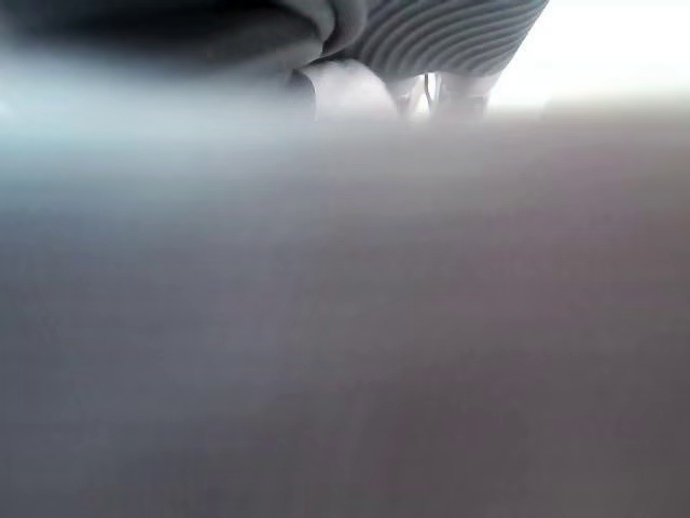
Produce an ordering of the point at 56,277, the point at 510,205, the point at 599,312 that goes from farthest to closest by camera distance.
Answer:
1. the point at 599,312
2. the point at 510,205
3. the point at 56,277

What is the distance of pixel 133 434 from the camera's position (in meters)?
0.07

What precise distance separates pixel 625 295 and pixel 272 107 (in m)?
0.08

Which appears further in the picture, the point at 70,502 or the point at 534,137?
the point at 534,137

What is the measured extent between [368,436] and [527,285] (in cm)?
4.7

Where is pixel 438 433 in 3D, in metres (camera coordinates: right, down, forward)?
(0.023, 0.035, 0.074)

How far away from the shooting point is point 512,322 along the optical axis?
0.259 feet

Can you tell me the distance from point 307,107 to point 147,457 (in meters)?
0.09

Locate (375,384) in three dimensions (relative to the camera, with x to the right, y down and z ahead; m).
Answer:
(0.005, 0.013, 0.040)

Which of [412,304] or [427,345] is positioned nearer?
[412,304]

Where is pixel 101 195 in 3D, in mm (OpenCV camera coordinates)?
(-22, -7, 32)

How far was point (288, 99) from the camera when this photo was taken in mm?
76

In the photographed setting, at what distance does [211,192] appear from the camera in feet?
0.10

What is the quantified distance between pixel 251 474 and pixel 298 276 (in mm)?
24

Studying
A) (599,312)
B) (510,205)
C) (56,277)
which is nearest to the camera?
(56,277)

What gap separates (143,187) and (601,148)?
79 mm

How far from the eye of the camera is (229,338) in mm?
31

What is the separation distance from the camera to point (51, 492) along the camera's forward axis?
0.114 ft

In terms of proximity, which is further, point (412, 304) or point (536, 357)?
point (536, 357)

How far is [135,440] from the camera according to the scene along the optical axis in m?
0.07

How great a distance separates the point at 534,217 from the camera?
0.06m

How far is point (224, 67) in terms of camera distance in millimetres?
67

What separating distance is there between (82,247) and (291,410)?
2.29 inches
